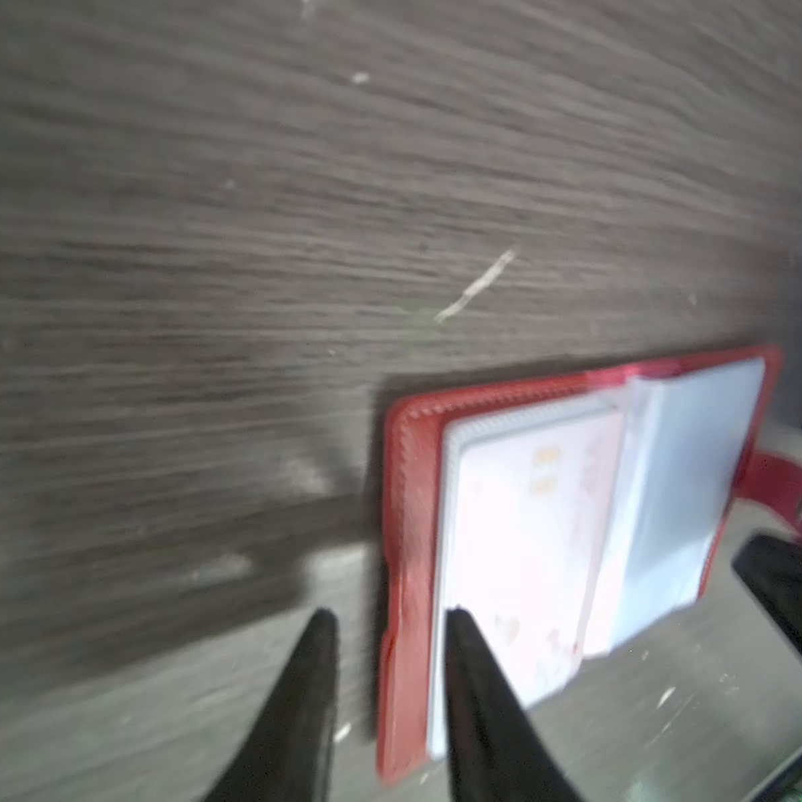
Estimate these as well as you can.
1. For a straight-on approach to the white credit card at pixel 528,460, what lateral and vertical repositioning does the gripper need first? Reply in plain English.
About 3.8 cm to the right and 2.3 cm up.
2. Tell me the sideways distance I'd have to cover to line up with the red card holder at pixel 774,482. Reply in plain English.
14.1 cm to the right or so.
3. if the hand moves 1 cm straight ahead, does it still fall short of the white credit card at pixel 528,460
yes
